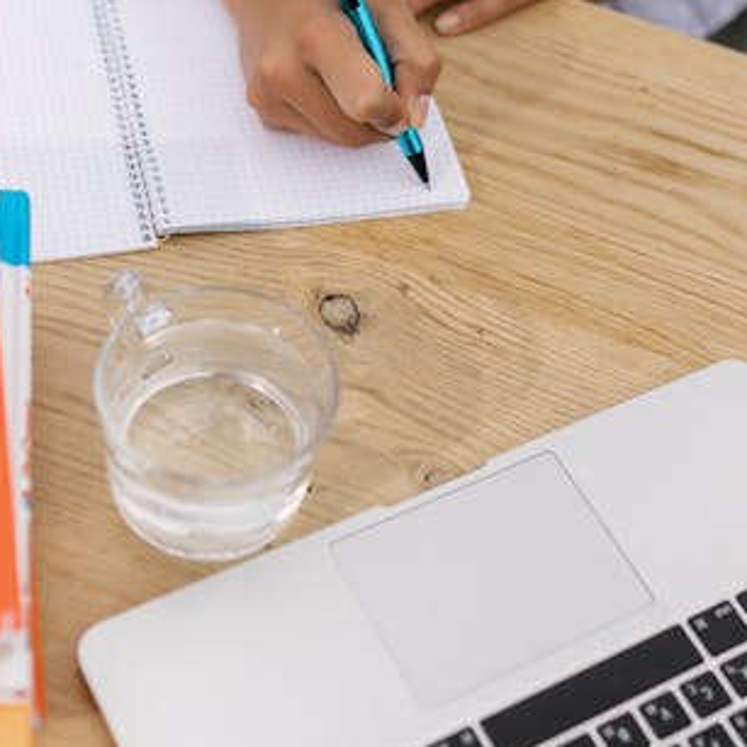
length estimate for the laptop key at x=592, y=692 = 8.0 centimetres.
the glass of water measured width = 8.8 centimetres.
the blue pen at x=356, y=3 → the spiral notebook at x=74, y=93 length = 11.9 centimetres.
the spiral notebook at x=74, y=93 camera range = 107.9 centimetres.
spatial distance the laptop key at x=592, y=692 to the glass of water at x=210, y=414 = 17.6 centimetres.
